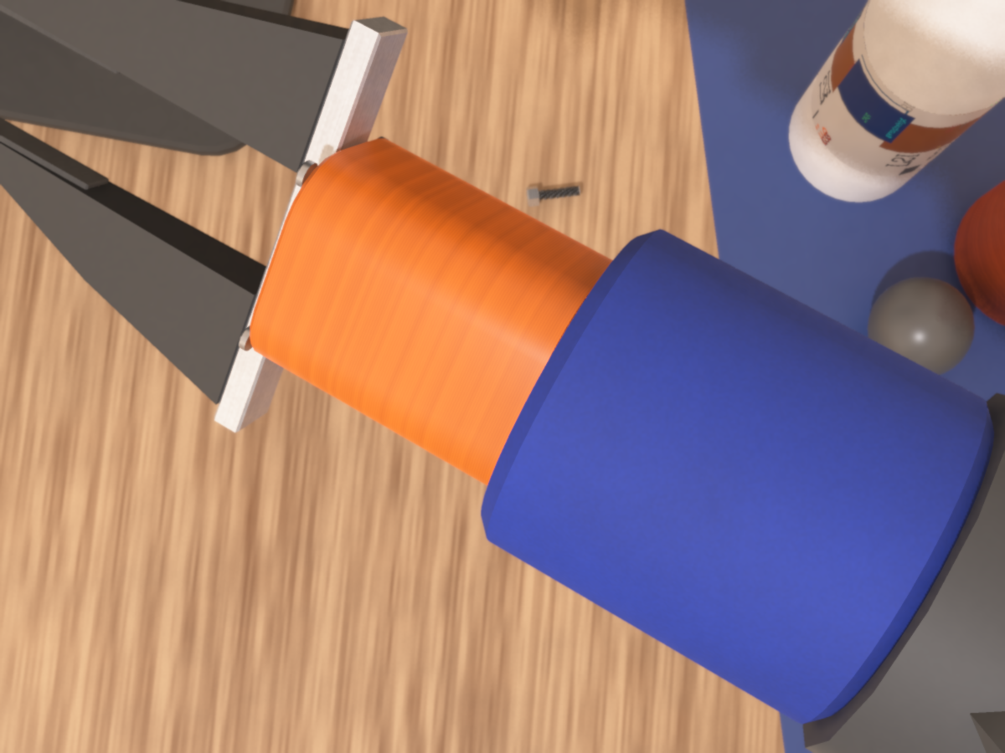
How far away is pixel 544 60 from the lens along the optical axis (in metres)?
0.57

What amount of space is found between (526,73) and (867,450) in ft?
1.33

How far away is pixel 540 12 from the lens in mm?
569

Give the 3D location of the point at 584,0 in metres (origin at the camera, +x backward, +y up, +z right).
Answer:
(-0.570, 0.171, 0.037)

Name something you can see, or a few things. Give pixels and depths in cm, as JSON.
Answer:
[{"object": "bolt", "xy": [549, 194], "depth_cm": 55.3}]

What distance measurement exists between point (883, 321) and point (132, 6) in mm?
369

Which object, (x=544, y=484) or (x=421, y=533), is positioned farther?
(x=421, y=533)

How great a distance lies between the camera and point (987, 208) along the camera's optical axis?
518 millimetres

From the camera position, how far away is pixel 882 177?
52.1 centimetres

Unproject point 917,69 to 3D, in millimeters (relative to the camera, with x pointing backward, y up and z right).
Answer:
(-422, 103, 139)

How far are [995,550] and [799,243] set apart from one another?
0.39 meters

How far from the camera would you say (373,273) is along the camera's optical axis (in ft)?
0.70

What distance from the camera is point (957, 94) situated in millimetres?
425

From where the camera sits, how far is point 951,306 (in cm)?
51.1

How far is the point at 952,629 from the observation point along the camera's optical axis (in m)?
0.18

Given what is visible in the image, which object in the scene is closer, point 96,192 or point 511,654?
point 96,192

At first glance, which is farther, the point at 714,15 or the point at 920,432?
the point at 714,15

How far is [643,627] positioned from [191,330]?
0.10 meters
